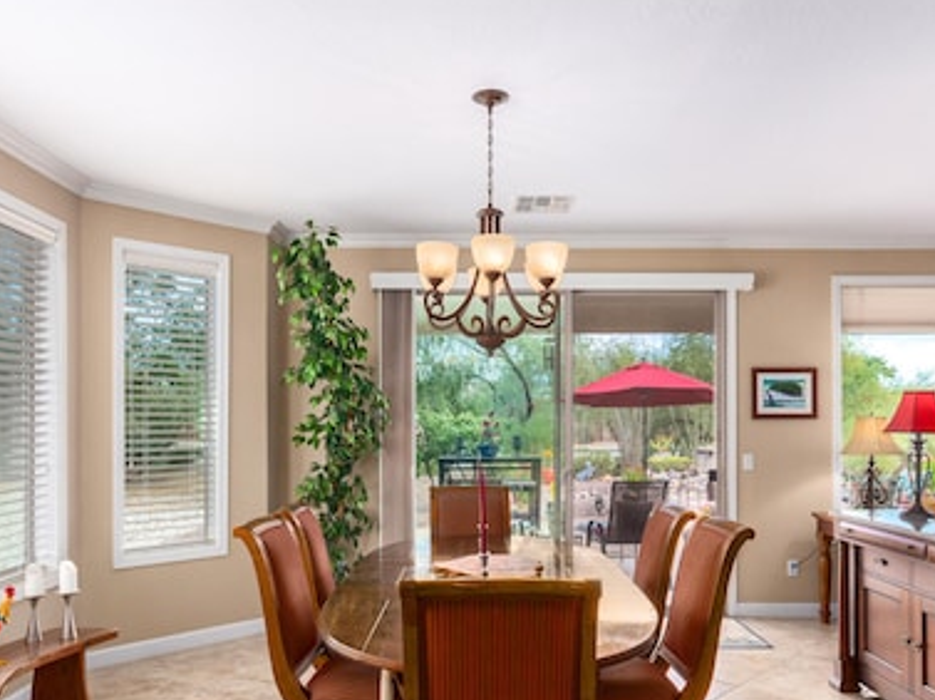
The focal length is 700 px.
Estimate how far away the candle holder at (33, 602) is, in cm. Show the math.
Opposite edges: (37, 561), (31, 646)
Physical size ≈ 34.9 cm
Size in the image = √((37 − 31)² + (646 − 561)²) = 85 px
Depth = focal length × physical size ÷ size in the image = 700 × 34.9 ÷ 85 = 287.4 cm
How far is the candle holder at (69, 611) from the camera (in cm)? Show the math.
Opposite edges: (69, 583), (69, 640)
Physical size ≈ 25.3 cm
Size in the image = 640 − 583 = 57 px
Depth = focal length × physical size ÷ size in the image = 700 × 25.3 ÷ 57 = 310.7 cm
